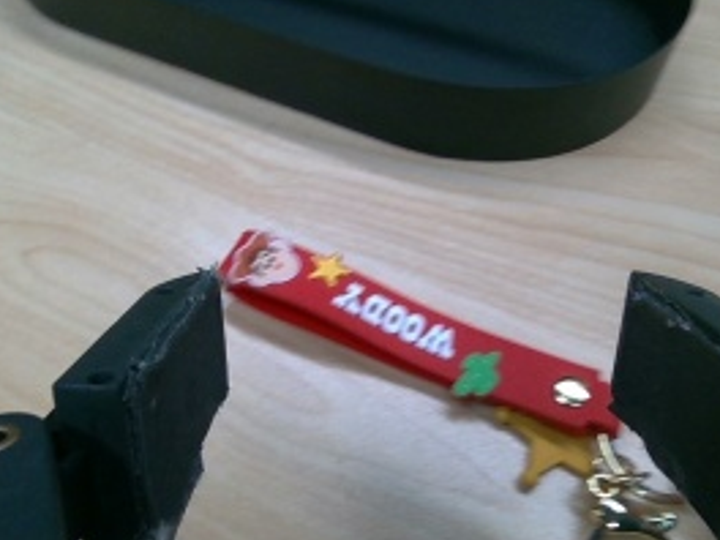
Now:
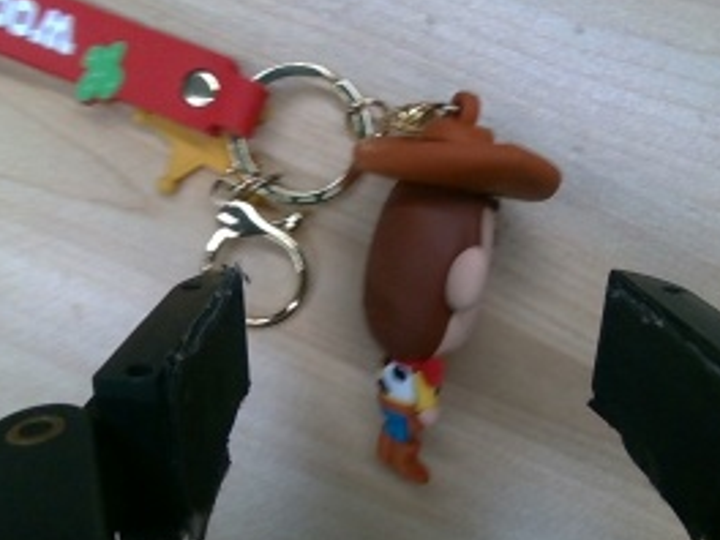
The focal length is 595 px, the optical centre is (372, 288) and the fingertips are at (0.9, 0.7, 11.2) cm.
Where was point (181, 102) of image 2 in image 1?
[553, 401]
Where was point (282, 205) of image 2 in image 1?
[654, 504]
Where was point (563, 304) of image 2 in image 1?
out of view
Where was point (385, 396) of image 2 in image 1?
out of view
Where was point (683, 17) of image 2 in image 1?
out of view
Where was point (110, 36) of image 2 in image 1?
[486, 347]
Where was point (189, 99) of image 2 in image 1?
[560, 400]
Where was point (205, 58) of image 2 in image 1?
[573, 369]
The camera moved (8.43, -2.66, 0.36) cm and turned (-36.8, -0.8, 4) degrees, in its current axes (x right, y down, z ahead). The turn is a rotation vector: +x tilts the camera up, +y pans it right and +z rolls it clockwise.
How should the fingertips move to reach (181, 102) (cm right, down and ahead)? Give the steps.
Same point in image 1: (553, 401)
Lens distortion: small
Corrected for the turn = (553, 401) rotated by (36.8, 0.8, -4) degrees = (575, -19)
Parallax in x = 575 - 181 = 394 px
Pixels from centre = 575 - 372 = 203 px
Depth = (focal length × move right - pixels from centre × move ahead) / parallax = (595 × 8.43 - 203 × 0.36) / 394 = (5015.85 - 73.08) / 394 = 4942.77 / 394 = 12.5 cm
Right of the camera = (x - centre x) × depth / focal length = (181 - 372) × 12.5 / 595 = -4.0 cm
Down from the camera = (y - centre y) × depth / focal length = (102 - 288) × 12.5 / 595 = -3.9 cm
From the fingertips = (right, down, depth) - fingertips = (-4.0, -3.9, 12.5) - (0.9, 0.7, 11.2) = (-4.9, -4.6, 1.3) cm
Between the fingers? no
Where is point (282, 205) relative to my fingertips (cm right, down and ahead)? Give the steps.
Same point in image 1: (654, 504)
Lens distortion: small
Corrected for the turn = (654, 504) rotated by (36.8, 0.8, -4) degrees = (663, 87)
Parallax in x = 663 - 282 = 381 px
Pixels from centre = 663 - 372 = 291 px
Depth = (focal length × move right - pixels from centre × move ahead) / parallax = (595 × 8.43 - 291 × 0.36) / 381 = (5015.85 - 104.76) / 381 = 4911.09 / 381 = 12.9 cm
Right of the camera = (x - centre x) × depth / focal length = (282 - 372) × 12.9 / 595 = -2.0 cm
Down from the camera = (y - centre y) × depth / focal length = (205 - 288) × 12.9 / 595 = -1.8 cm
From the fingertips = (right, down, depth) - fingertips = (-2.0, -1.8, 12.9) - (0.9, 0.7, 11.2) = (-2.9, -2.5, 1.7) cm
Between the fingers? no
